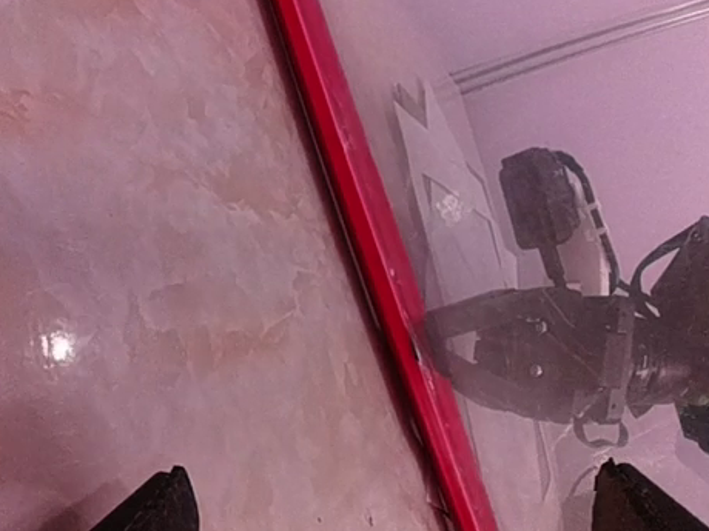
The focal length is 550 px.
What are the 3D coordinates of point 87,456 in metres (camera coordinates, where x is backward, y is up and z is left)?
(-0.102, -0.041, 0.057)

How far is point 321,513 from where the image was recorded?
0.172m

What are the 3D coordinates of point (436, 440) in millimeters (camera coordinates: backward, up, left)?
(-252, -85, -39)

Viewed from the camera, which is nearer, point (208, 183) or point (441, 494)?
point (208, 183)

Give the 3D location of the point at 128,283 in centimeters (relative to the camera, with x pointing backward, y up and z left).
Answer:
(-12.8, -0.5, 5.6)

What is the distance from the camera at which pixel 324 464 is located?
0.184 metres

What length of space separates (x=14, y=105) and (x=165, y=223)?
0.179 feet

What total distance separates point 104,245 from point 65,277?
15mm

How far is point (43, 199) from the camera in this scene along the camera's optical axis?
0.109 meters

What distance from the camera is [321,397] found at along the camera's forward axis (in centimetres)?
19.5

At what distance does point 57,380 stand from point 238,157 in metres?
0.109

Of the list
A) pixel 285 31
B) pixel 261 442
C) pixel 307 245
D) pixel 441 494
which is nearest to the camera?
pixel 261 442

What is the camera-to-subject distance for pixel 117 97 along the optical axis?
0.138 meters

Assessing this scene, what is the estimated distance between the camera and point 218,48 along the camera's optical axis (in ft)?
0.630

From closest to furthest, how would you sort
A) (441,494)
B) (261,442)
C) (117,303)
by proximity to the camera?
1. (117,303)
2. (261,442)
3. (441,494)

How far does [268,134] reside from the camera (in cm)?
21.2

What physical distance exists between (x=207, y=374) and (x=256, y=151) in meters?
0.092

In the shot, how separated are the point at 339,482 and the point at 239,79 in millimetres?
157

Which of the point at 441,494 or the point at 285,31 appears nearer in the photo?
the point at 285,31

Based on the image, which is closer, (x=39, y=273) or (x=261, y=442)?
(x=39, y=273)

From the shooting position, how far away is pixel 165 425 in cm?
12.6

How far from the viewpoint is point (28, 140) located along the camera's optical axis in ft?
0.352

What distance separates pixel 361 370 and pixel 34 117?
0.536 feet
